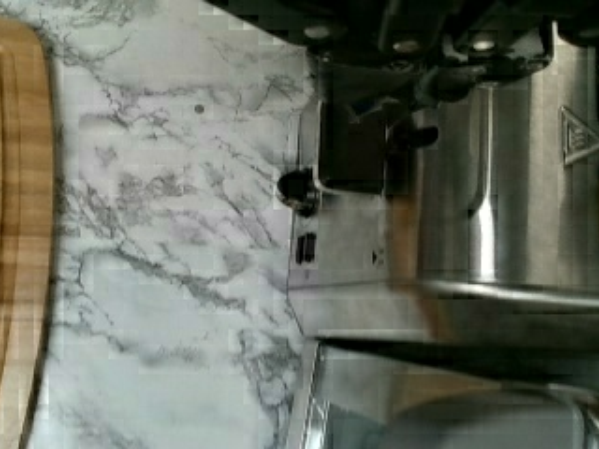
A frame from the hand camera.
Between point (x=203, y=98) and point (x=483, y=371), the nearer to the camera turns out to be point (x=483, y=371).
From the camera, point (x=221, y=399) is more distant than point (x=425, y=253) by 0.13 m.
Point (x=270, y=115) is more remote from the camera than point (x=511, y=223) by 0.17 m.
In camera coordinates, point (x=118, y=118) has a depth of 0.35 m.
